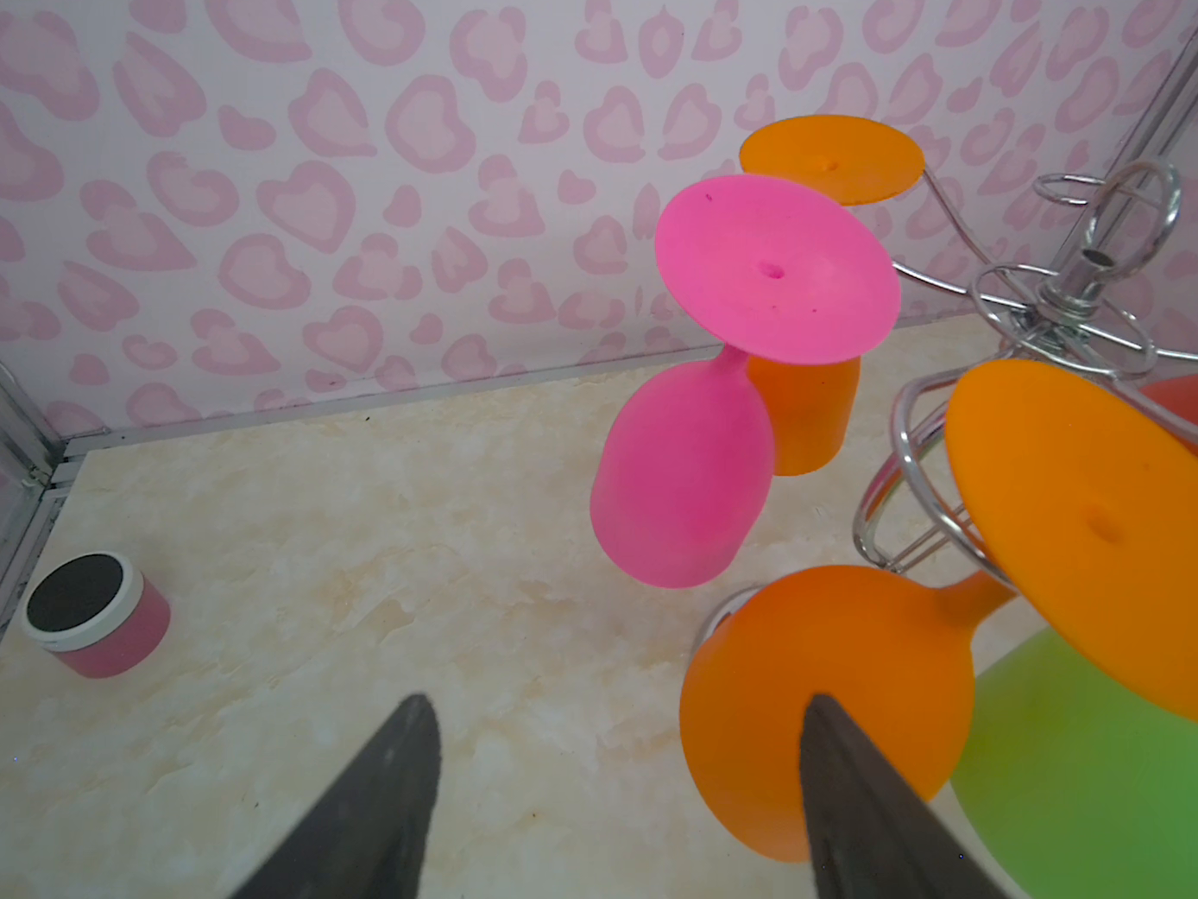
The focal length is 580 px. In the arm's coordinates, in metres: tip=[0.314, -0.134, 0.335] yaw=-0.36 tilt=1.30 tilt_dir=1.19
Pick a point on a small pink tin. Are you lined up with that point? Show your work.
Small pink tin: at (91, 610)
Going straight down, the gripper lands: below the picture
Gap right in the picture ~ -0.319 m
Gap up in the picture ~ 0.163 m
Picture right, in the arm's axes = (cos(yaw), sin(yaw)) = (cos(-0.36), sin(-0.36)) = (0.936, -0.352)
Picture up, in the arm's axes = (-sin(yaw), cos(yaw)) = (0.352, 0.936)
Move = gap right * picture right + gap up * picture up = -0.319 * (0.936, -0.352) + 0.163 * (0.352, 0.936) = (-0.241, 0.265) m
New position = tip + move = (0.314, -0.134) + (-0.241, 0.265) = (0.073, 0.131) m
Distance to move = sqrt((-0.241)**2 + 0.265**2) = 0.358 m
Lined up (within 0.02 m)? 0.358 >= 0.02, so no
